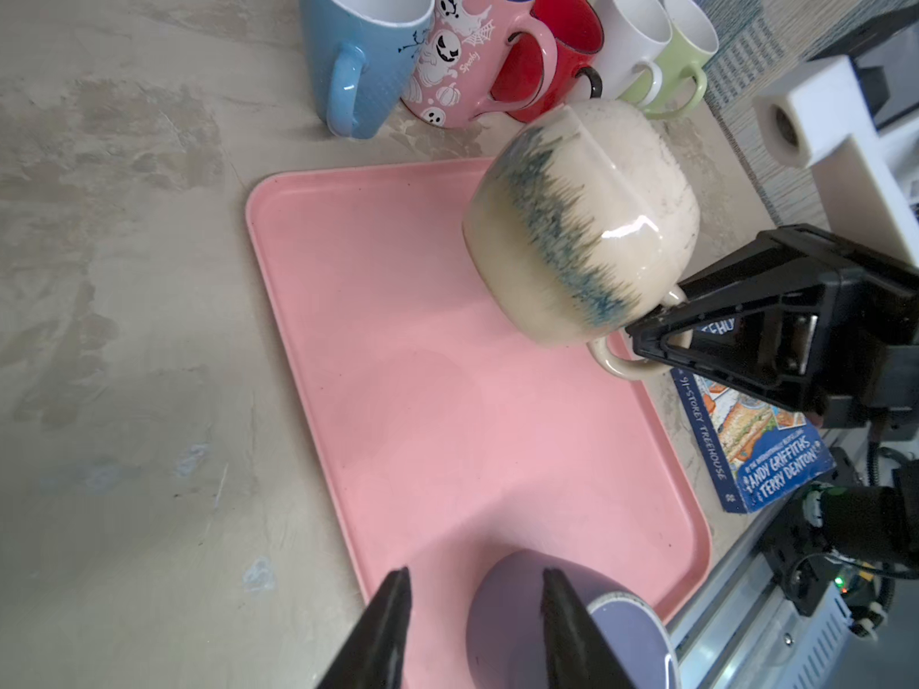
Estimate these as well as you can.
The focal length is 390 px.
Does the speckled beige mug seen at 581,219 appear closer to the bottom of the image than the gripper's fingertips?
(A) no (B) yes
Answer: (A)
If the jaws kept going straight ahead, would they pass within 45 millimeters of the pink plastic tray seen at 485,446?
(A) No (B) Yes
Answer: (A)
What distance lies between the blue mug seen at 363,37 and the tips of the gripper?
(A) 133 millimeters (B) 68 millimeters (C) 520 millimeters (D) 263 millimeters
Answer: (D)
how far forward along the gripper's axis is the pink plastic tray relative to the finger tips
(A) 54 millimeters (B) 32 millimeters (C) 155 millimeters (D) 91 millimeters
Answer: (C)
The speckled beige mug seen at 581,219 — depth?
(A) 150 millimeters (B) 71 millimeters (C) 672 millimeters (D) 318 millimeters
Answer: (A)
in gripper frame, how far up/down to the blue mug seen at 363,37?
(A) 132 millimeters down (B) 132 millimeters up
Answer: (B)
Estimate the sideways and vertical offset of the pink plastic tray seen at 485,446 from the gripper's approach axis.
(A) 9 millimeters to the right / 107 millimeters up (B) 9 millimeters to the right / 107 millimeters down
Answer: (B)
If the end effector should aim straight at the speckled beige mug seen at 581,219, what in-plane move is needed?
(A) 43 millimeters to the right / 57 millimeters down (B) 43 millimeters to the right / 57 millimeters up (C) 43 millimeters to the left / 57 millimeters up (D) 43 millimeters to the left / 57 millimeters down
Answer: (B)
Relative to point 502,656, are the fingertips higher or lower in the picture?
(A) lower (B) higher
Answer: (B)
